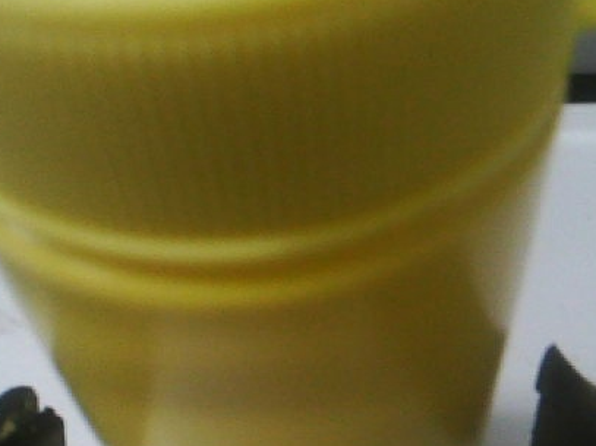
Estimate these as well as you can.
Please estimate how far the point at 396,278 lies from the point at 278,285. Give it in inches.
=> 0.6 in
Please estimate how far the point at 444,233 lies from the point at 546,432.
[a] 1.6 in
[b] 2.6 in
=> [a]
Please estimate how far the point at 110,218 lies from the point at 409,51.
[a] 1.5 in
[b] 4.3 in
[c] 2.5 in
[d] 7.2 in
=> [a]
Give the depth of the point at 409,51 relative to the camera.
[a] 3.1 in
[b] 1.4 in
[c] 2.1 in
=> [a]
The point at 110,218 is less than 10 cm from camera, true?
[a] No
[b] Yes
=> [b]
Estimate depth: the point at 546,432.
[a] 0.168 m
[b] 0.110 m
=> [b]
